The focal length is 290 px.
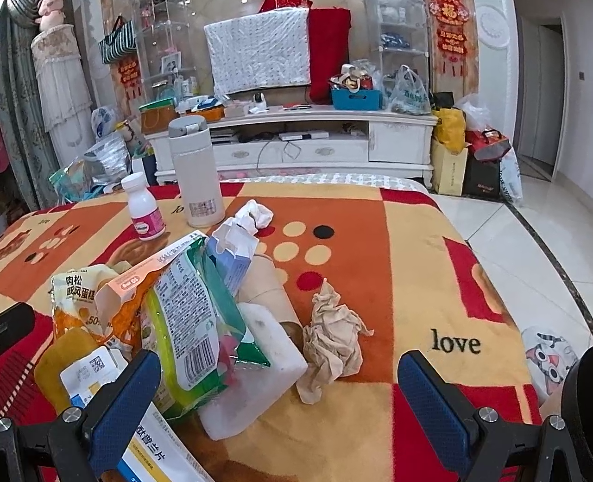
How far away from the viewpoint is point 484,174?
155.0 centimetres

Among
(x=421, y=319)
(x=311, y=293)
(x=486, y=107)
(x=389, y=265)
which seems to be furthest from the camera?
(x=486, y=107)

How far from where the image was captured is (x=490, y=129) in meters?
1.488

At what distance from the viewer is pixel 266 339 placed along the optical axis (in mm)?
156

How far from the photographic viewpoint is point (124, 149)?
73.49 inches

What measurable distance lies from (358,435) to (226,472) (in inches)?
3.82

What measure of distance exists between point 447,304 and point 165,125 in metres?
1.954

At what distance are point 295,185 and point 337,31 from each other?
5.566ft

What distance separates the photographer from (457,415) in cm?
6.2

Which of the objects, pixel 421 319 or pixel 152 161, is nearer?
pixel 421 319

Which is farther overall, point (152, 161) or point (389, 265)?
point (152, 161)

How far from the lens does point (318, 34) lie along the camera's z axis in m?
1.573

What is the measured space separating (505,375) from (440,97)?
1.974m

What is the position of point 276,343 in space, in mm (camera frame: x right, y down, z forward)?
(-11, 59, 157)

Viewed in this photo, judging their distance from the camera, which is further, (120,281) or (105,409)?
(120,281)

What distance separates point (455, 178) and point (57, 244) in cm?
194.5

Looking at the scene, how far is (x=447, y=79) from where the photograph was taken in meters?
1.560

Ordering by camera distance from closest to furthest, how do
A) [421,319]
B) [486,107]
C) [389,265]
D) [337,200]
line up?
1. [421,319]
2. [389,265]
3. [337,200]
4. [486,107]

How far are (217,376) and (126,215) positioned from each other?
48.7 centimetres

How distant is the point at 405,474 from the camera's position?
0.135 metres

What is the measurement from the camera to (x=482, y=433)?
0.053m

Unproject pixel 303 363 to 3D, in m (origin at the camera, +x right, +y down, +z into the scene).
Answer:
(0.005, 0.071, 0.155)

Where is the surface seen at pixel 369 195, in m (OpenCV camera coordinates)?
(0.127, -0.081, 0.484)
